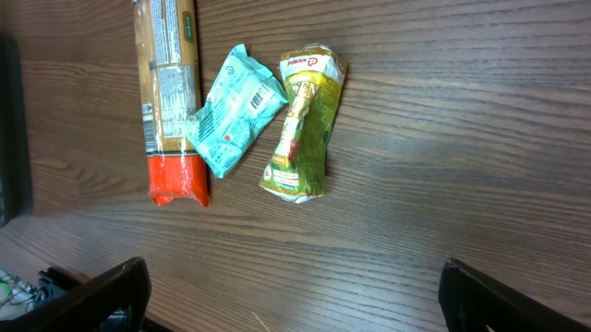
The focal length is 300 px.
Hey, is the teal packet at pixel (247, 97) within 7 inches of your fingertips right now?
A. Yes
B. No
B.
